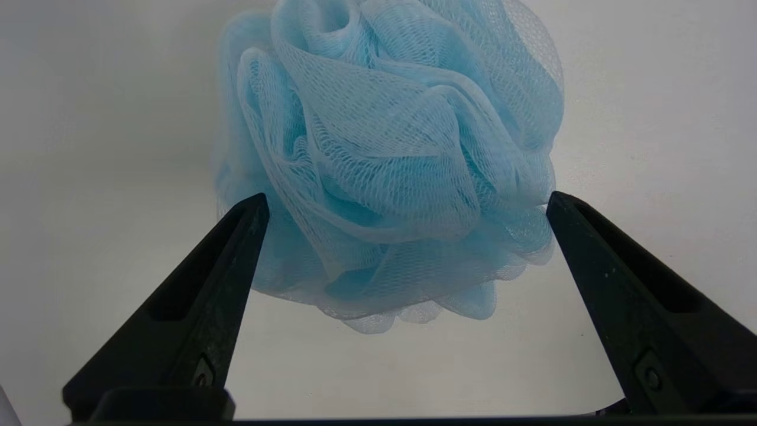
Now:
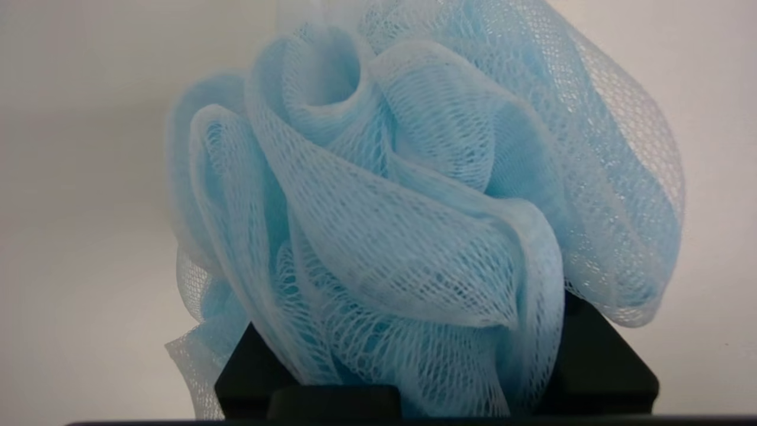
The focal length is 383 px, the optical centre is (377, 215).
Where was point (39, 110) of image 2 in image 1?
[108, 47]
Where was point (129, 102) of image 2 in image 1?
[178, 39]
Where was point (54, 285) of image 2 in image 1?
[106, 199]
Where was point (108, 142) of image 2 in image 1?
[159, 73]
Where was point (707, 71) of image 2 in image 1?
[638, 16]
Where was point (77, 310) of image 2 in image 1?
[123, 222]
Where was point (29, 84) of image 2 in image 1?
[102, 25]
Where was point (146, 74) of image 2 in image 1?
[193, 17]
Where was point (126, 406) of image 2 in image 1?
hidden
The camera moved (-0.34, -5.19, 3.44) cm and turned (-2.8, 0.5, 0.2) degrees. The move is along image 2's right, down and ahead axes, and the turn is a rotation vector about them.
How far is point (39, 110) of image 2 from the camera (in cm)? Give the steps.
Match in image 1: (108, 47)
Lens distortion: small
Without the rotation = (108, 47) rotated by (2.8, -0.5, -0.2) degrees = (96, 24)
Disparity in y = 24 - 110 = -86 px
Pixels from centre = 24 - 215 = -191 px
Depth = (focal length * move down - pixels from centre * move ahead) / disparity = (383 * (-5.19) - (-191) * 3.44) / (-86) = (-1987.77 - (-657.04)) / (-86) = -1330.73 / (-86) = 15.5 cm
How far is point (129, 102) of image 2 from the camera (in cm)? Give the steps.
Match in image 1: (178, 39)
Lens distortion: small
Without the rotation = (178, 39) rotated by (2.8, -0.5, -0.2) degrees = (168, 16)
Disparity in y = 16 - 102 = -86 px
Pixels from centre = 16 - 215 = -199 px
Depth = (focal length * move down - pixels from centre * move ahead) / disparity = (383 * (-5.19) - (-199) * 3.44) / (-86) = (-1987.77 - (-684.56)) / (-86) = -1303.21 / (-86) = 15.2 cm
